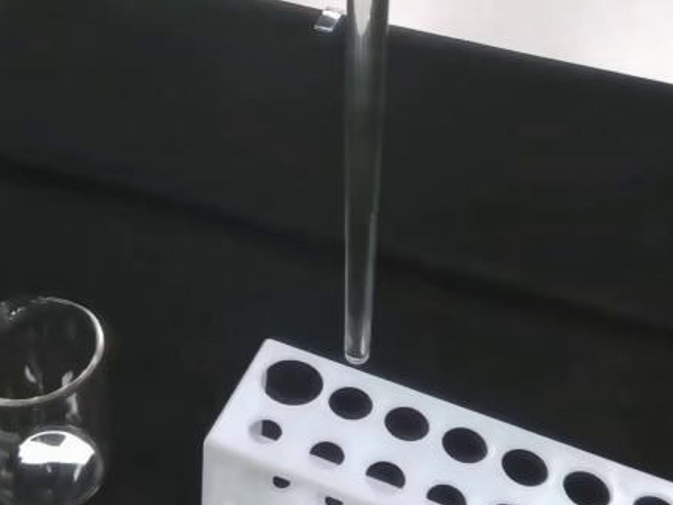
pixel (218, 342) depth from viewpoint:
595 millimeters
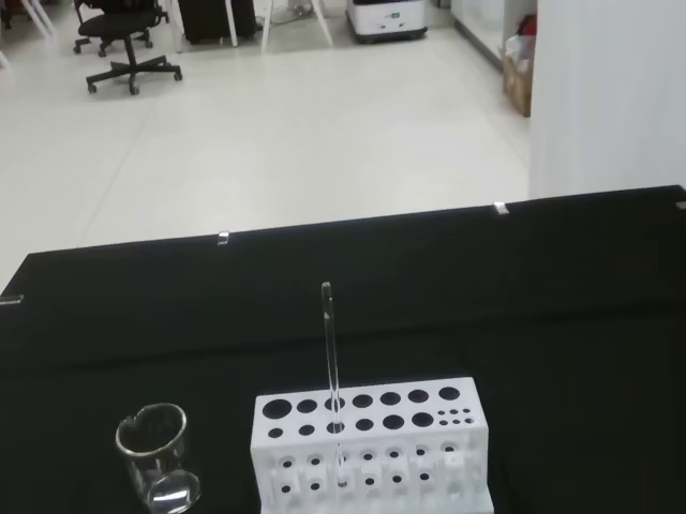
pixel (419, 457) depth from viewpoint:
650 millimeters
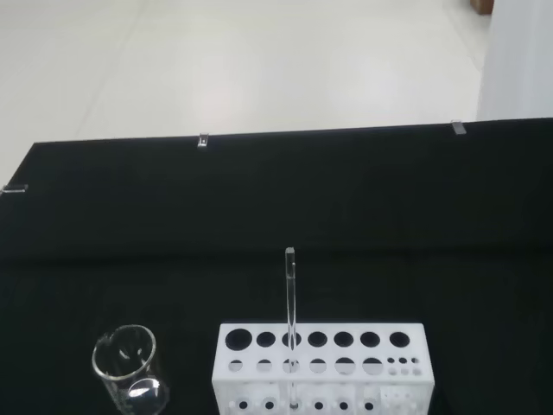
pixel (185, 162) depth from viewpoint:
995 millimeters
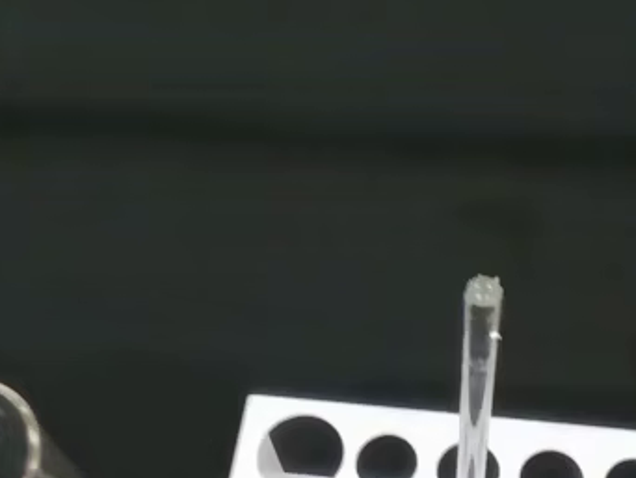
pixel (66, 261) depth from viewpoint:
561 millimeters
